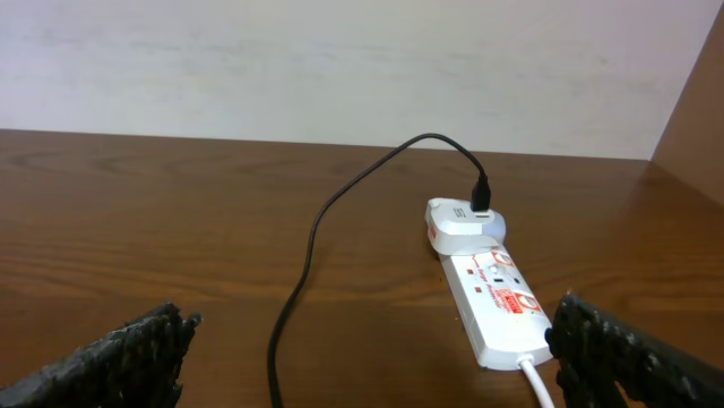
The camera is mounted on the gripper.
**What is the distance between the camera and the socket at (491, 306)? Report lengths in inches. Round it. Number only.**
11

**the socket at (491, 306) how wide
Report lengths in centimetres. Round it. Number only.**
7

